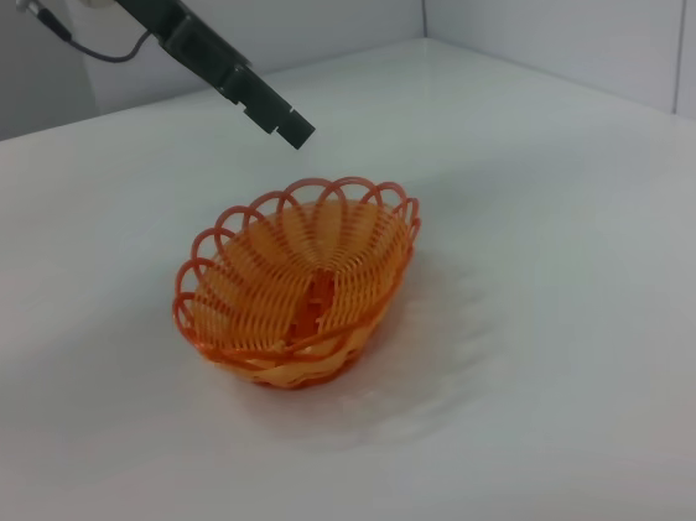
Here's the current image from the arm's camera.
camera-to-surface at column 39, row 322 distance (centimetres): 44.8
the surface at column 295, row 57 depth from viewpoint (centimetres): 88.7
distance to the surface at column 445, row 161 minus distance to the surface at column 671, row 423 (centimetres): 27.4
viewer distance to the surface at column 536, row 449 (centimetres): 30.8
the surface at column 536, row 449 ↔ the surface at column 11, row 176 distance (centimetres): 55.2
the surface at column 204, row 486 depth (from camera) (centimetres): 31.3
estimated 3D distance, the surface at column 295, row 57 to the surface at column 671, row 423 (centimetres): 68.1
depth to the surface at column 11, row 176 (centimetres): 67.8
